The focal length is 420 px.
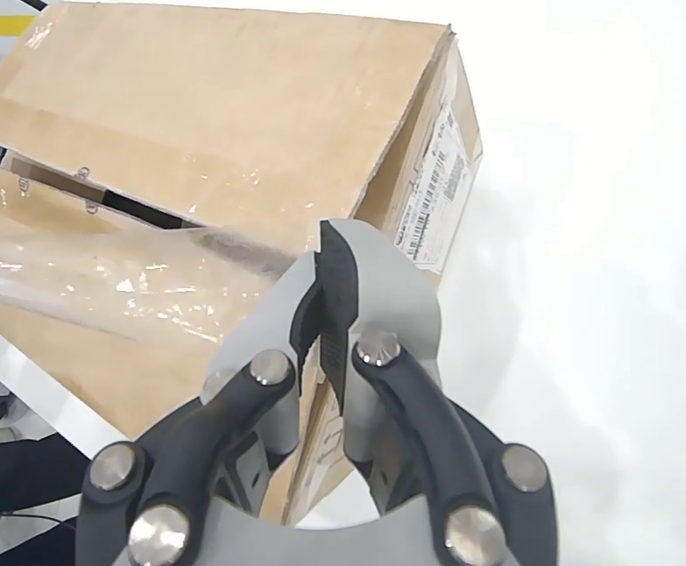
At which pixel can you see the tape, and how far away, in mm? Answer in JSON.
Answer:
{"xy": [53, 279], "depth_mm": 167}

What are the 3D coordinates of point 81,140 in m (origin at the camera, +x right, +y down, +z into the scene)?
(-0.148, -0.078, 0.225)

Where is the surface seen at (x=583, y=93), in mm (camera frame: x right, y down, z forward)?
(173, -134, 286)

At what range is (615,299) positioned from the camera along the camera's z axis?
28.1 cm

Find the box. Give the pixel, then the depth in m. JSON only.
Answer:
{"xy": [210, 100], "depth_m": 0.203}

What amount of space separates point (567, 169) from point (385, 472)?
11.06 inches

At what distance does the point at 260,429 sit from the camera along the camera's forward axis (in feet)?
0.263

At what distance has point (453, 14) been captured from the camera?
321 mm

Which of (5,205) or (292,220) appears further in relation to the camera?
(5,205)

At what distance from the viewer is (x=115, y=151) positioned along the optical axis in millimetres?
214

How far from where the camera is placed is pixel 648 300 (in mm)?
273

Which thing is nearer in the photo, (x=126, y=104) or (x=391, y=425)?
(x=391, y=425)

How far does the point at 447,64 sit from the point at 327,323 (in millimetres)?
135

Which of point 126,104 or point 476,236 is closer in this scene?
point 126,104

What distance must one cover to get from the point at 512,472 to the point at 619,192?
27.7 cm

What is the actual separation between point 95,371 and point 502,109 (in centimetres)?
32.6

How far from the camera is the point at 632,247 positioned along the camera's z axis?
0.276 metres

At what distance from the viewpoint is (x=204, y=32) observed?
218 mm

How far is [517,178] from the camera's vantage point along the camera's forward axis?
0.306 m
